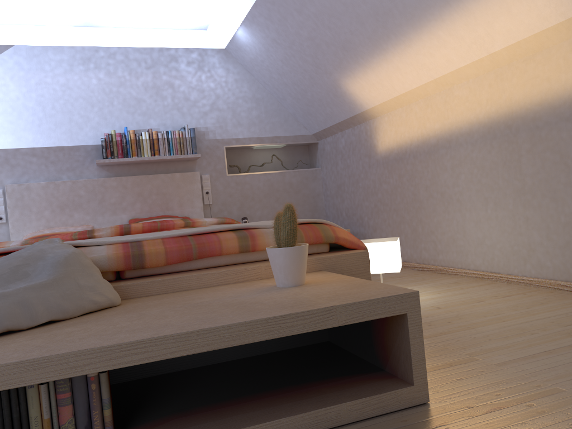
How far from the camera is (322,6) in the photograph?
11.2 ft

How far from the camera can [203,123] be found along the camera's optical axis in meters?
4.85

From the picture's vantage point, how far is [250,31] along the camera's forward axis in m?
4.32

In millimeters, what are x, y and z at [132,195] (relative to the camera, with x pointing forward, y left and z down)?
(4509, 1396, -170)

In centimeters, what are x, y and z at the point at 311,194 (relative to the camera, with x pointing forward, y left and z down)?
(522, -27, -21)

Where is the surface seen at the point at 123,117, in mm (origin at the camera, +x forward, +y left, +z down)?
(4595, 1505, -899)

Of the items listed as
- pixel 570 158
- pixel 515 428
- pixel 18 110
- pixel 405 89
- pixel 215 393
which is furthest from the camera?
pixel 18 110

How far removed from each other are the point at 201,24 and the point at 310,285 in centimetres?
380

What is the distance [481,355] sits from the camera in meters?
1.68

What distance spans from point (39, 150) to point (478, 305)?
3.80m

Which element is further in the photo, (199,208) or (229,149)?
(229,149)

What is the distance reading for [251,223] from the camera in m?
2.44

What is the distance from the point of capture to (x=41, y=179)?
171 inches

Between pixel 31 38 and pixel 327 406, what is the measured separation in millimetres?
4384

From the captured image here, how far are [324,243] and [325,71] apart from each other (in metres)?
2.36

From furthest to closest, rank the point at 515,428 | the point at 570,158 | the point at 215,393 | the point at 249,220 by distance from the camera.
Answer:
the point at 249,220, the point at 570,158, the point at 215,393, the point at 515,428

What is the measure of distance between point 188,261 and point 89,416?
2.59 feet

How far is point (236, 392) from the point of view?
1405mm

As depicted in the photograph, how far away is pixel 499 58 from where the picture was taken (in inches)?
109

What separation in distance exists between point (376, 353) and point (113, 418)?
2.50 ft

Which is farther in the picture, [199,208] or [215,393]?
[199,208]

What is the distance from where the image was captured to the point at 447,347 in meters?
1.81

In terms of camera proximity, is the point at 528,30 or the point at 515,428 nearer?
the point at 515,428
